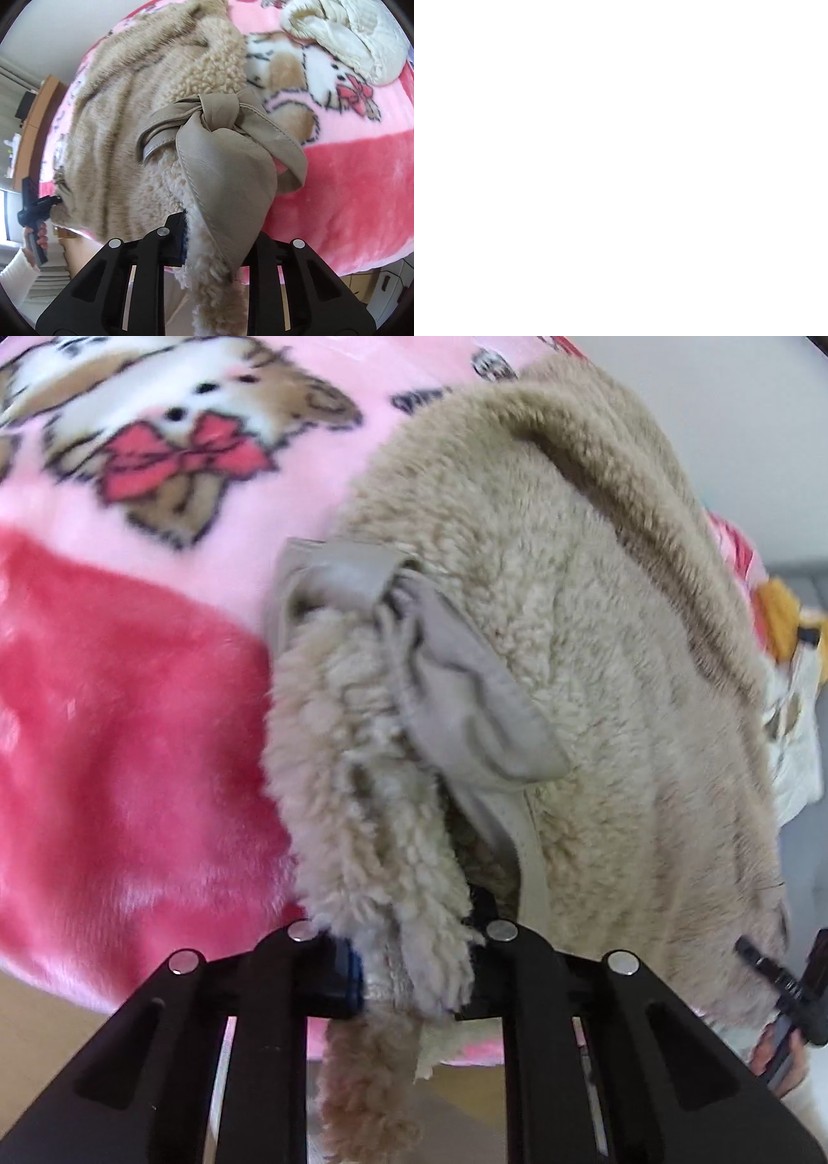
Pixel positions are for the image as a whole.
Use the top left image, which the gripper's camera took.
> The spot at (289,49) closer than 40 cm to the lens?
yes
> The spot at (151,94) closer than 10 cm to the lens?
no
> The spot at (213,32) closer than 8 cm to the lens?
no
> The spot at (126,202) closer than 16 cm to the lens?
no
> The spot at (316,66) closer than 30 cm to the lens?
yes
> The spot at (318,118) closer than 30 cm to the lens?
yes
